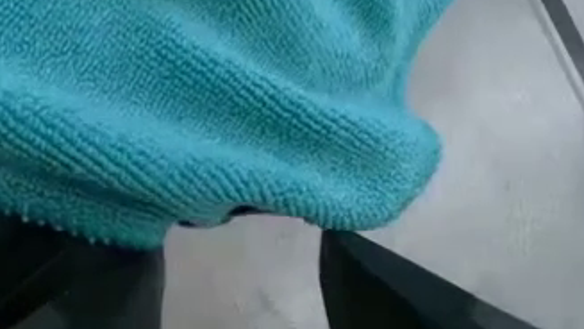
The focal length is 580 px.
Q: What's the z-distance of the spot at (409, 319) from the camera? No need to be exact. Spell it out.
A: Eight centimetres
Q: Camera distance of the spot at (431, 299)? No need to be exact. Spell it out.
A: Eight centimetres
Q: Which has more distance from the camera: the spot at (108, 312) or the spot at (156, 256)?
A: The spot at (156, 256)
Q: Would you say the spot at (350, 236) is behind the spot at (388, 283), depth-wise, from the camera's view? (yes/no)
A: Yes
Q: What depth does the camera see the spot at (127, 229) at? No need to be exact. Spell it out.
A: Nine centimetres
